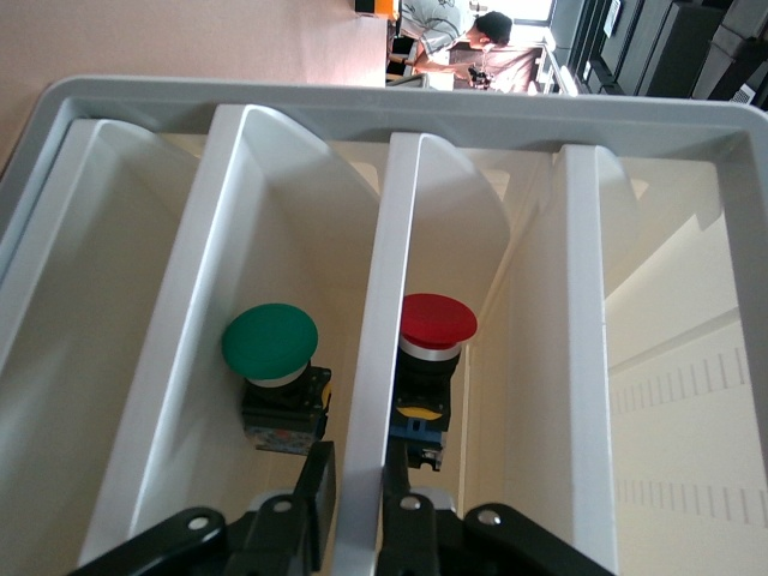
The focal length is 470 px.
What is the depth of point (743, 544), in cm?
15.7
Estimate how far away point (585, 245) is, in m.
0.16
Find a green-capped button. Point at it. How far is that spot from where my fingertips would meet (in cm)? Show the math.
Where the fingertips would meet: at (358, 468), depth ~ 16.4 cm
Green-capped button: at (270, 341), depth ~ 18.9 cm
Ahead = object depth - fingertip depth = 18.9 - 16.4 = 2.5 cm
Right of the fingertips ~ -3.7 cm
Down from the fingertips ~ -4.3 cm
Straight-line distance = sqrt(ahead**2 + right**2 + down**2) = sqrt(2.5**2 + (-3.7)**2 + (-4.3)**2) = 6.2 cm
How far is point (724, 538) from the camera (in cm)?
16.7
